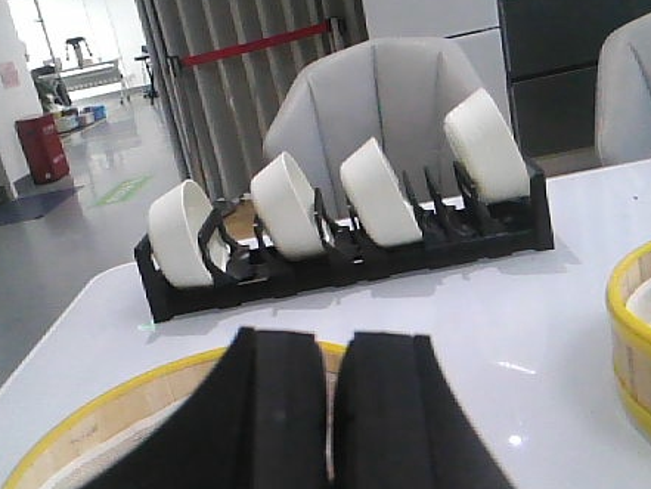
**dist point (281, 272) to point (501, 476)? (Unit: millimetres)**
approx. 637 millimetres

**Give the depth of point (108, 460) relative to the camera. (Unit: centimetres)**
approx. 45.3 centimetres

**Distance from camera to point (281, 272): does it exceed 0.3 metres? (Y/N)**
Y

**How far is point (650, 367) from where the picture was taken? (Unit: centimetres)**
approx. 39.4 centimetres

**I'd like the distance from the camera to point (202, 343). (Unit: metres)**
approx. 0.660 metres

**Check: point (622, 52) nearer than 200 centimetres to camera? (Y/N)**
Y

